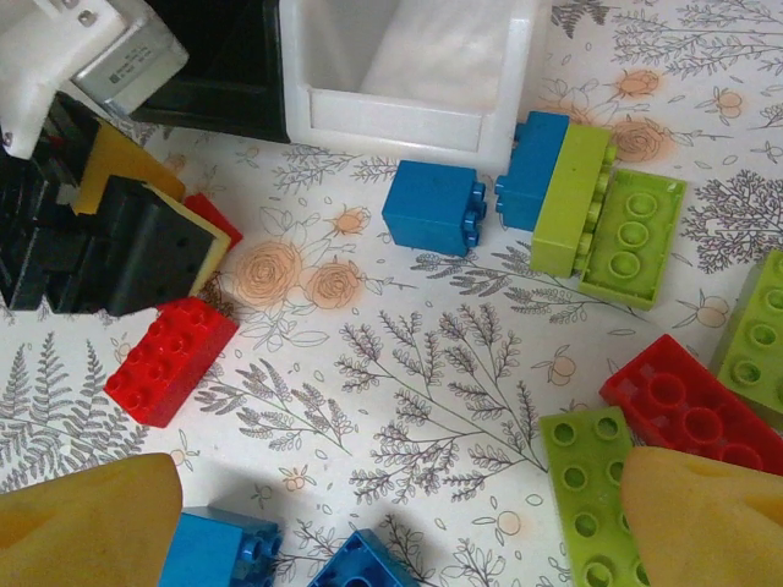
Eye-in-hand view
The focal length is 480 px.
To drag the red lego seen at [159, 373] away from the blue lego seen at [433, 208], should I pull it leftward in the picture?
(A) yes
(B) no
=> (A) yes
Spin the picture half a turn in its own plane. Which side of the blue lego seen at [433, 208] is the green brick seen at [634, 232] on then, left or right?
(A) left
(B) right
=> (A) left
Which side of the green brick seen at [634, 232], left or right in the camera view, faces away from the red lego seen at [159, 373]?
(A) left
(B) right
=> (B) right
